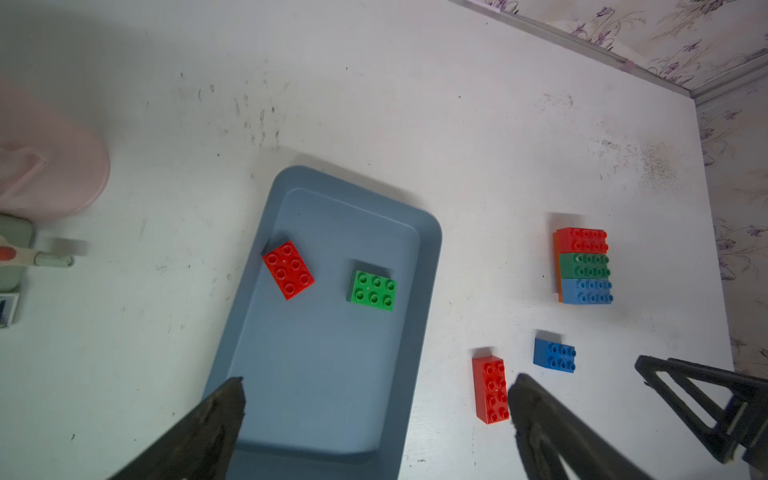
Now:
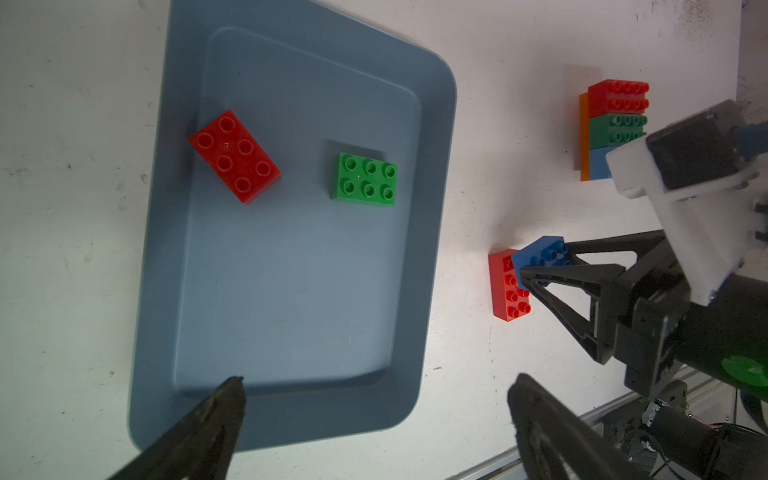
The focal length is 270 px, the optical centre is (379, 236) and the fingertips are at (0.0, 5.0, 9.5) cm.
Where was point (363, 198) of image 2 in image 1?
[369, 304]
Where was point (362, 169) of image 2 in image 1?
[371, 283]
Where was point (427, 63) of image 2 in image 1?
[419, 214]
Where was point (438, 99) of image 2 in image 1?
[430, 237]
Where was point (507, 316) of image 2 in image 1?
[487, 418]
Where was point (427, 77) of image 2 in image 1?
[422, 222]
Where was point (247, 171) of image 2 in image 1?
[293, 280]
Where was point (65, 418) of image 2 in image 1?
[135, 444]
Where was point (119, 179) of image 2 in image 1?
[214, 276]
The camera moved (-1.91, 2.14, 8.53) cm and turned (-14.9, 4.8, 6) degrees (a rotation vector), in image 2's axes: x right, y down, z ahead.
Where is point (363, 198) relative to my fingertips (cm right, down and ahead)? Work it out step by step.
Match in image 1: (369, 304)
Lens distortion: small, but non-square pixels can throw off triangulation
Depth ≈ 20.7 cm
Right of the camera ≈ -1.2 cm
Down from the camera ≈ -2.7 cm
Offset = (right, down, depth) - fingertips = (-1.2, -2.7, 20.7) - (0.0, 5.0, 9.5) = (-1.2, -7.7, 11.2) cm
Between the fingers? no
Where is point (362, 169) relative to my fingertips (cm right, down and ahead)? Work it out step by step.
Match in image 1: (371, 283)
Lens distortion: small, but non-square pixels can throw off triangulation
Depth ≈ 20.7 cm
Right of the camera ≈ -1.3 cm
Down from the camera ≈ -4.8 cm
Offset = (right, down, depth) - fingertips = (-1.3, -4.8, 20.7) - (0.0, 5.0, 9.5) = (-1.3, -9.8, 11.2) cm
Between the fingers? no
